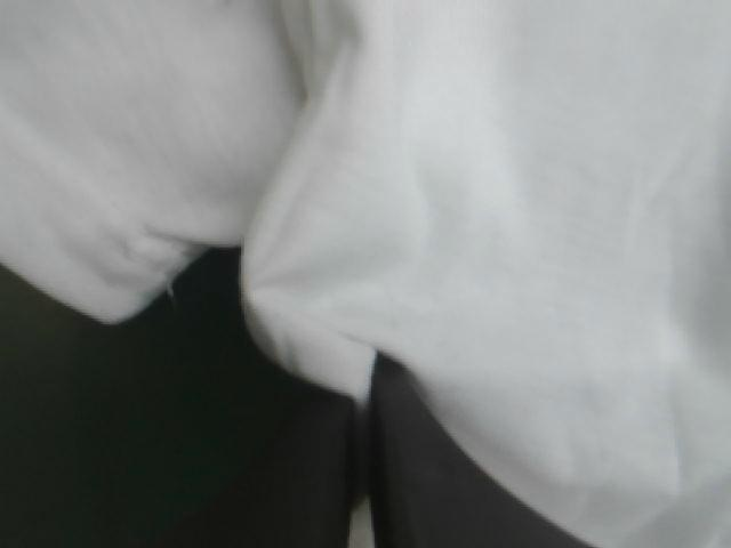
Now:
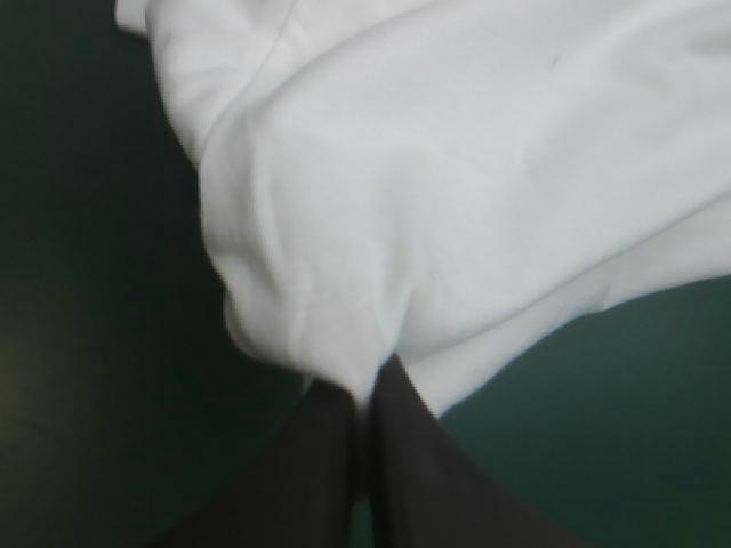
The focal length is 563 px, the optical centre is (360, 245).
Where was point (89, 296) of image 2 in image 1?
out of view
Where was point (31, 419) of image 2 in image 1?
out of view
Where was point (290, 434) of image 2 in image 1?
on the gripper
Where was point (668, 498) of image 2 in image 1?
out of view
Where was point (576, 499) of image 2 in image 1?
out of view
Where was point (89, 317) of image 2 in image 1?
out of view
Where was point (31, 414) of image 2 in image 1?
out of view
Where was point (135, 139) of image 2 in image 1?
[138, 416]
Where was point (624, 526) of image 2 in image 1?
out of view
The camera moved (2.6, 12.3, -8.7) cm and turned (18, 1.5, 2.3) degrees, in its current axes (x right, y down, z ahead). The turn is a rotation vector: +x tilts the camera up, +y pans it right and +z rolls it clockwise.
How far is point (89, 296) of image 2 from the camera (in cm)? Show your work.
In image 1: out of view, so can't triangulate
Depth ≈ 19.7 cm
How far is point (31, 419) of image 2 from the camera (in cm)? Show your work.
In image 1: out of view, so can't triangulate
Depth ≈ 19.1 cm
